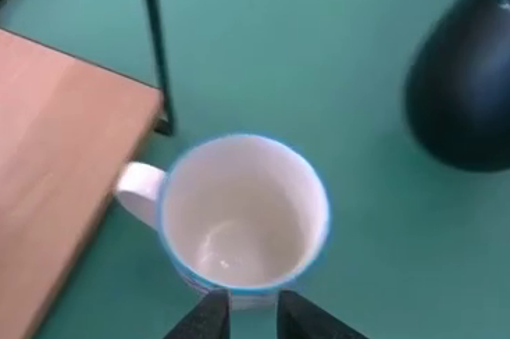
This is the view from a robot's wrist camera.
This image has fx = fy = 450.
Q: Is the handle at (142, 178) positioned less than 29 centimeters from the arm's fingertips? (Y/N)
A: Y
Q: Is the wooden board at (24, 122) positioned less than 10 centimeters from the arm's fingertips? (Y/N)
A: N
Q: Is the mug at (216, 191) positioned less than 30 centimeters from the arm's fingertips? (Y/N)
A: Y
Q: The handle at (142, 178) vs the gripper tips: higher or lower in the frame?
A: higher
